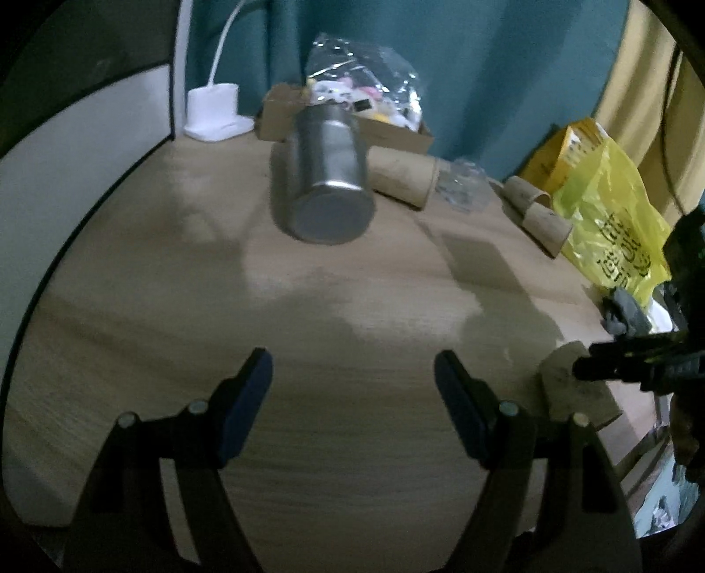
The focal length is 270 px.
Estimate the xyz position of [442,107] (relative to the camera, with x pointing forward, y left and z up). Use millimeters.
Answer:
(425, -178, 348)

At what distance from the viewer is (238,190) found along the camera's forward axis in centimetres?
25.9

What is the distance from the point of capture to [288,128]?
0.331 meters

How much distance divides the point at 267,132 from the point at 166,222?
21.6 cm

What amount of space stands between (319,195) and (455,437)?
0.197m

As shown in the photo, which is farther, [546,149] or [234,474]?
[546,149]

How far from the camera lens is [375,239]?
0.856 ft

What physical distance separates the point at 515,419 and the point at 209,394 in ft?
0.506

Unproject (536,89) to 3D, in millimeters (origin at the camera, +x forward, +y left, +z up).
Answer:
(321, -355, 376)

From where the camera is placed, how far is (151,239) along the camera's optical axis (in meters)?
0.192

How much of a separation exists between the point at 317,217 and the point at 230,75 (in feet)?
1.183

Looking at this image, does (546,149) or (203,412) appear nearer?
(203,412)

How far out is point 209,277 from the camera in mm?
185

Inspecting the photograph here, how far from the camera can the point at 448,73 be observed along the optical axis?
0.364m

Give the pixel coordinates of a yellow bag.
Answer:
[608, 207]

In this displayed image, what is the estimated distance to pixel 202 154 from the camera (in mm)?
295

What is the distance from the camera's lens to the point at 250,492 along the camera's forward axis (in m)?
0.107

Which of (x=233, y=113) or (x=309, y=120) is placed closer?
(x=309, y=120)

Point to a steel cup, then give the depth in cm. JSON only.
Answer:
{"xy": [328, 176], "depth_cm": 18.7}
